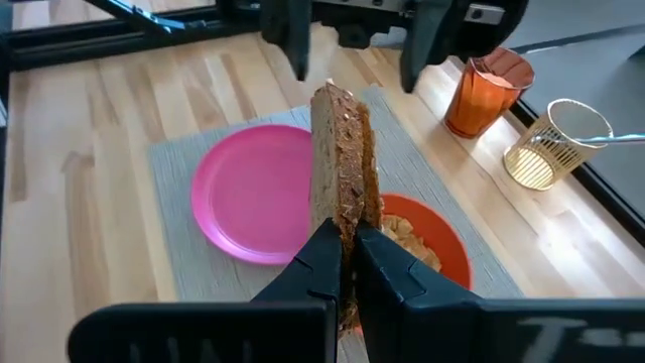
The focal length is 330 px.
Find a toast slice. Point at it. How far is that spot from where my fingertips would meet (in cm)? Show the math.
Where the fingertips would meet: at (353, 238), depth ≈ 10.9 cm
Toast slice: at (346, 200), depth ≈ 10.3 cm
Ahead = object depth − fingertip depth = 10.3 − 10.9 = -0.6 cm
Right of the fingertips ≈ -0.3 cm
Down from the fingertips ≈ -1.3 cm
Distance = √(ahead² + right² + down²) = √((-0.6)² + (-0.3)² + (-1.3)²) = 1.5 cm
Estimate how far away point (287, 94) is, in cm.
51.5
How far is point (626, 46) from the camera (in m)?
2.427
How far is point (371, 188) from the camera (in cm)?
11.0
